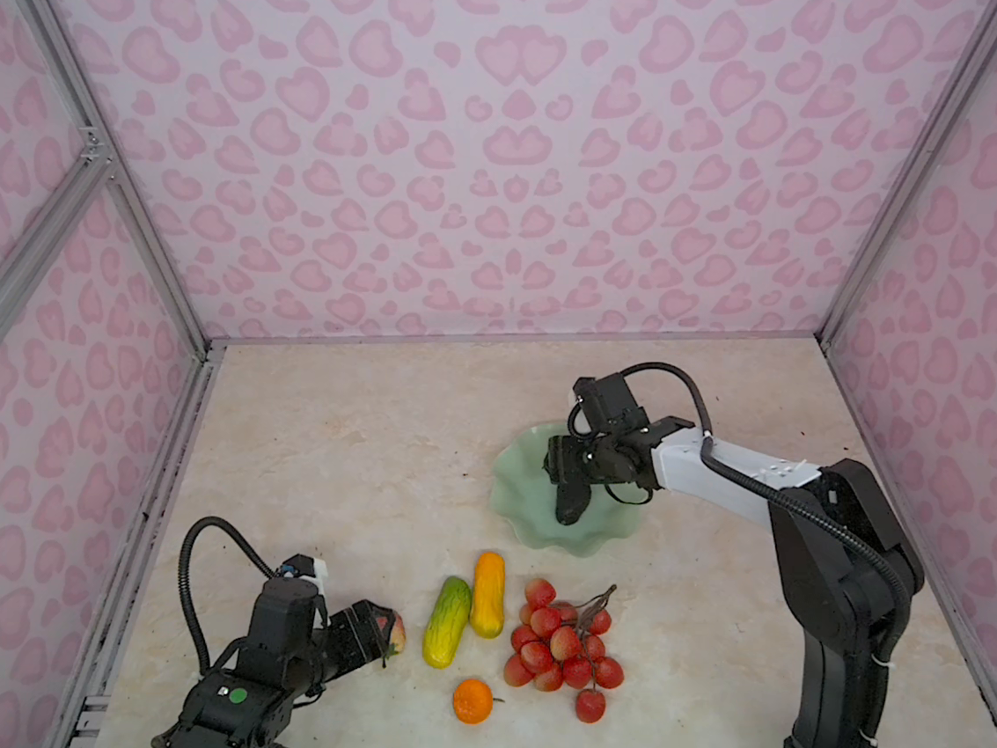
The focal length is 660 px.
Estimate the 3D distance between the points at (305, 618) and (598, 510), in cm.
47.8
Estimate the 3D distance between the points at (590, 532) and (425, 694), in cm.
31.9
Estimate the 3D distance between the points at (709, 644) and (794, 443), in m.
0.391
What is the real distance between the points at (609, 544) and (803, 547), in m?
0.461
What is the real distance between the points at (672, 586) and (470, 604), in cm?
29.1
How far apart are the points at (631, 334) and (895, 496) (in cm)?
51.4
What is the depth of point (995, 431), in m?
0.891
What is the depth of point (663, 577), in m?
0.934
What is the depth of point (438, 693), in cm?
83.1
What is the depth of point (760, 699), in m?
0.835
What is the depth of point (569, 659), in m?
0.807
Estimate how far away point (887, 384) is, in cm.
111.7
